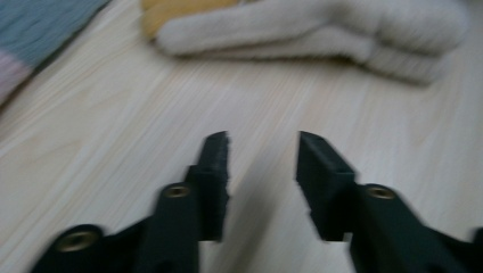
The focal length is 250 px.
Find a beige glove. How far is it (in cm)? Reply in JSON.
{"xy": [319, 27], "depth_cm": 15.1}
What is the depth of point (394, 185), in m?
0.134
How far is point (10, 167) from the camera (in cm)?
12.6
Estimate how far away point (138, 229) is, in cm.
6.6
